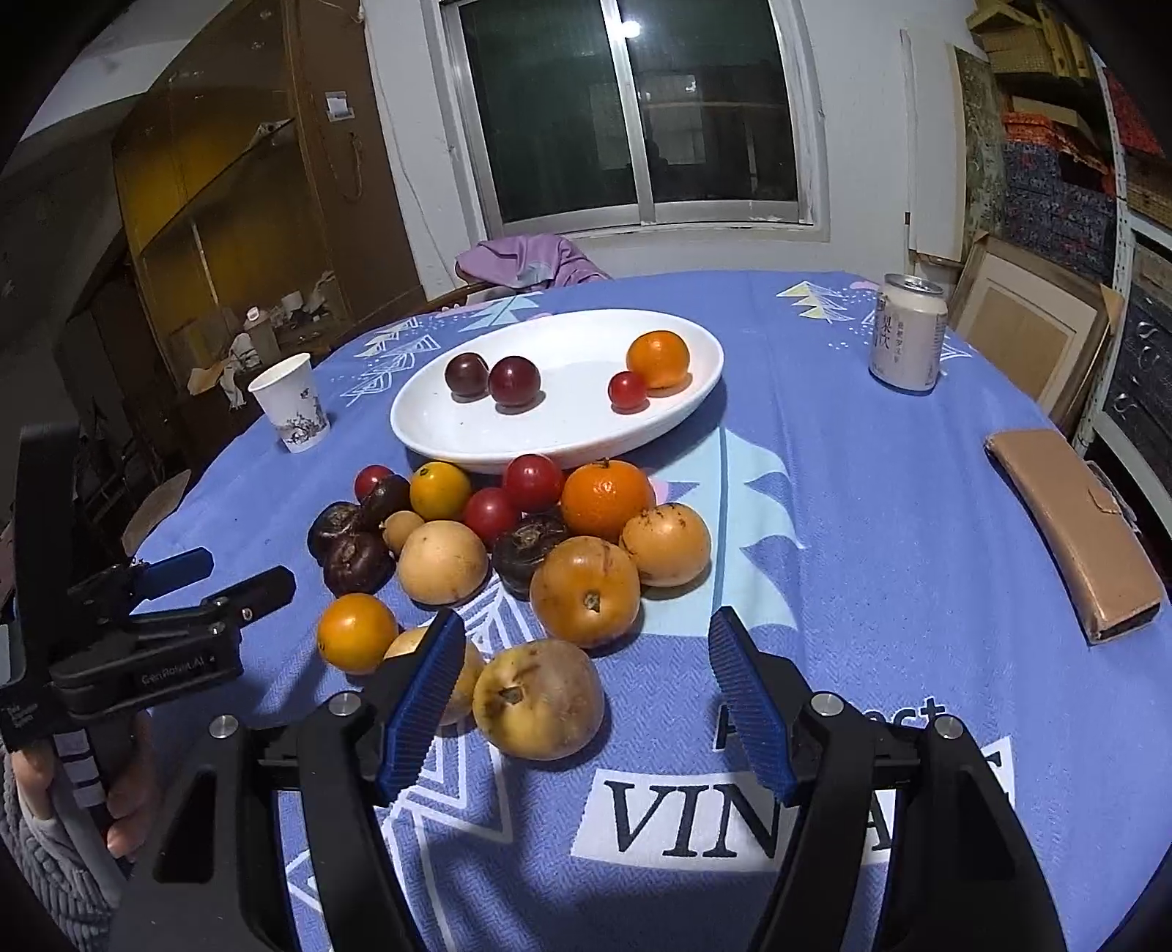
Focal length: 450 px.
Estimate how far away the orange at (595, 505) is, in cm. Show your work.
Physical size ≈ 4.3 cm
Endpoints: (570, 528), (637, 467)
Size in the image = sqrt((637 - 570)^2 + (528 - 467)^2) = 91 px
Depth = focal length * physical size / size in the image = 450 * 4.3 / 91 = 21.3 cm
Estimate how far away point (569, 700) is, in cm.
13.2
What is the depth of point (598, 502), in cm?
20.5
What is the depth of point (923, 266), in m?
1.01
